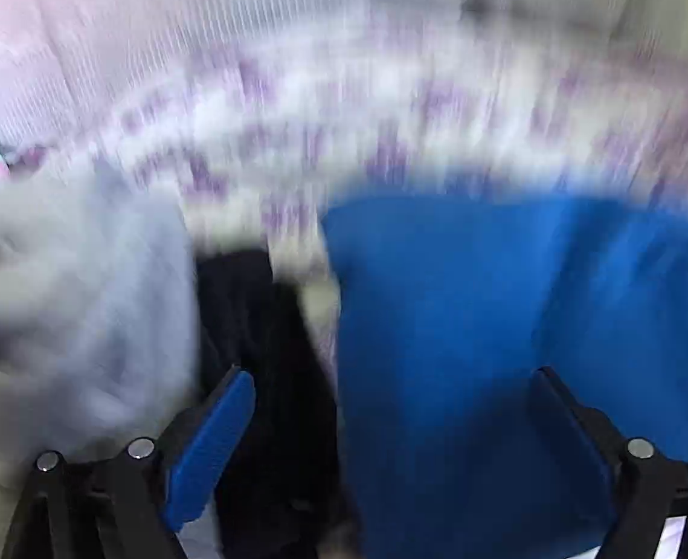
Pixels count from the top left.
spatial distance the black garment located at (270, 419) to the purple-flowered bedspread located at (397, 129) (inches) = 9.2
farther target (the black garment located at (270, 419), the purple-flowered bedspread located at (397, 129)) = purple-flowered bedspread
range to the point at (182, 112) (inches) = 11.0
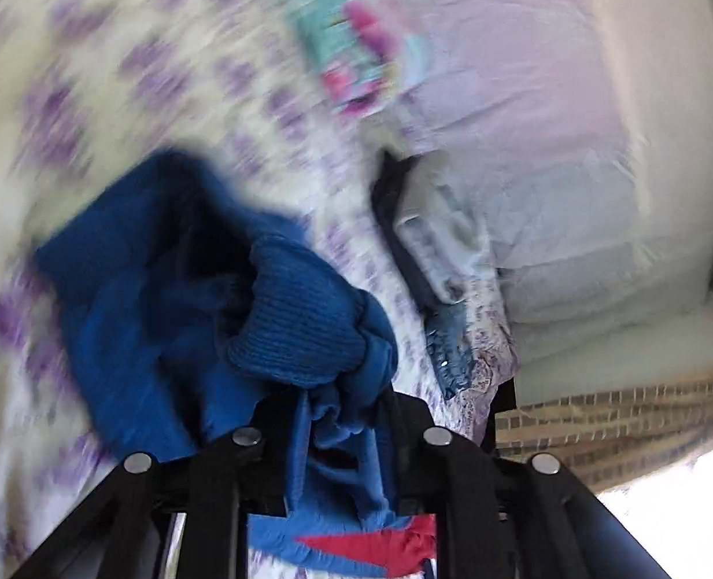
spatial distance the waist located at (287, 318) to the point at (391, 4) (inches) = 26.8
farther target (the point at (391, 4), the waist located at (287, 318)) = point at (391, 4)
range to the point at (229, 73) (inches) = 9.3
